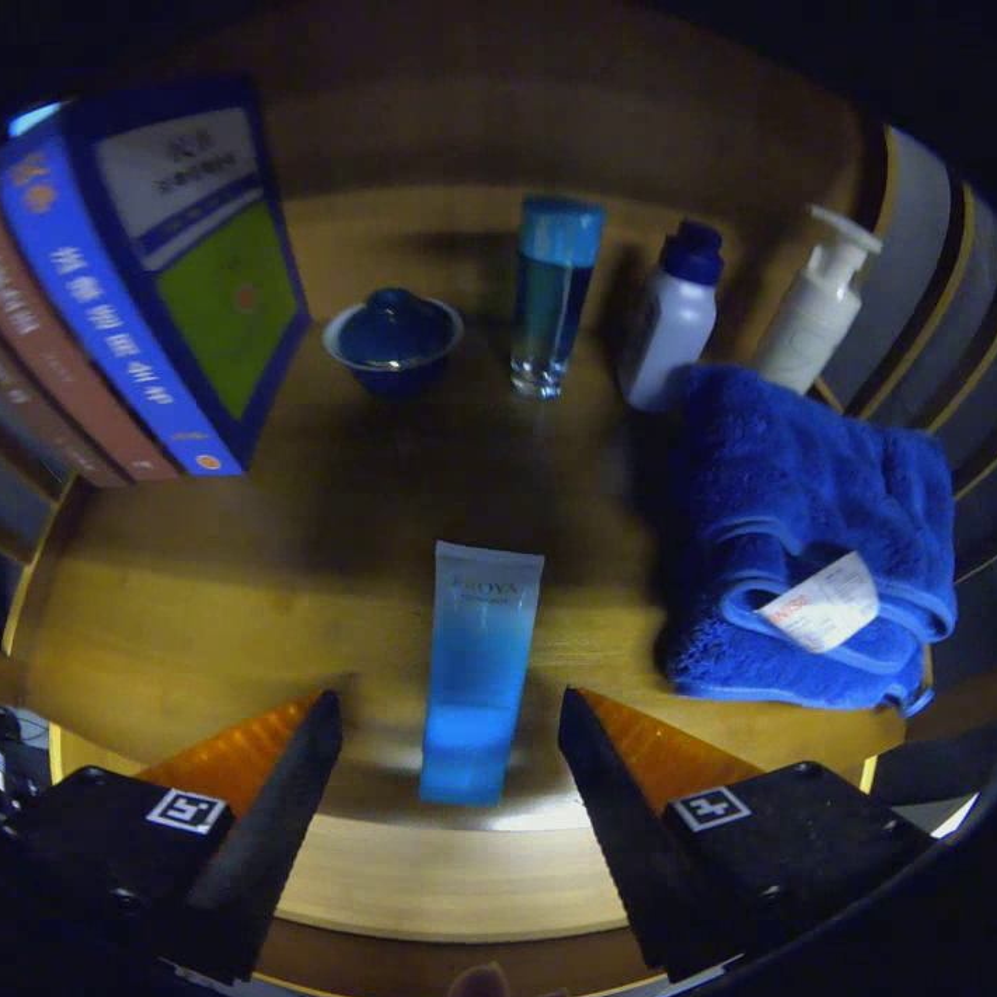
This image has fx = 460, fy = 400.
Across, is the light blue tube located at <477, 647> bigger than 2 inches? Reply YES or NO. Answer: NO
How much distance separates the camera from the light blue tube located at <477, 647> in inches? No need to be exact. Spell it out. Answer: seven inches
